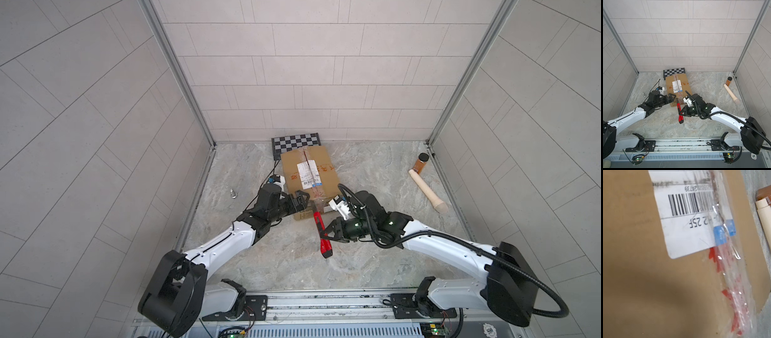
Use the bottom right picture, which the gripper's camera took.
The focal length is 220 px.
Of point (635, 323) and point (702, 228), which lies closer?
point (635, 323)

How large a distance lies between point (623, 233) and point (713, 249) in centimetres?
5.8

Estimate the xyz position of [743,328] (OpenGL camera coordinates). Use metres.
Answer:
(0.033, -0.043, -0.150)

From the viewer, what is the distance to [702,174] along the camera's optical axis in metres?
0.131

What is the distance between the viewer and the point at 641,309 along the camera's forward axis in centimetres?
9.0

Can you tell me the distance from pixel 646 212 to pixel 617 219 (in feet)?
0.050

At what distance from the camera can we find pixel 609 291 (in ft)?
0.266

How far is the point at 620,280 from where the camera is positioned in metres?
0.085

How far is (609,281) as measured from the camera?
8.1cm

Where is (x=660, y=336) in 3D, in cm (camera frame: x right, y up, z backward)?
(-1.2, -3.3, -9.6)

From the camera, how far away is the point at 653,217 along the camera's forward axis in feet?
0.324

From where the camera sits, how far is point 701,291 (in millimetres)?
115

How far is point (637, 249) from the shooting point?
9.1 cm

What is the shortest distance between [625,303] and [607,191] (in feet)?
0.142

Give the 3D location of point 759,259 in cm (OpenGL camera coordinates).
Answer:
(6.4, -0.4, -21.6)

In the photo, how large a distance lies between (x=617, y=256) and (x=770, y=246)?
586 mm

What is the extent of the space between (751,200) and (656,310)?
0.560 m

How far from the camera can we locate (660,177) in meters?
0.105

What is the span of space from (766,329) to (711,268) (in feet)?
1.471
